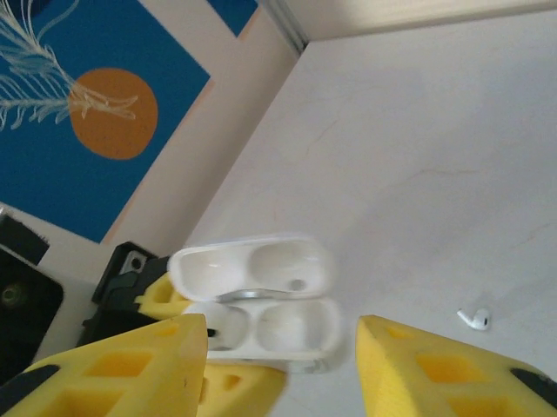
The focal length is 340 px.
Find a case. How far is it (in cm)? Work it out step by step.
Location: (296, 328)
Edges: (247, 238), (264, 364)
Size in the image = sqrt((264 - 247)^2 + (364 - 238)^2) = 127 px
Actual size: about 4.1 cm
Depth = focal length * actual size / size in the image = 340 * 4.1 / 127 = 11.0 cm
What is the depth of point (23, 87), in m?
0.519
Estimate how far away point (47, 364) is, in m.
0.064
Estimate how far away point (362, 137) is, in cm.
57.9
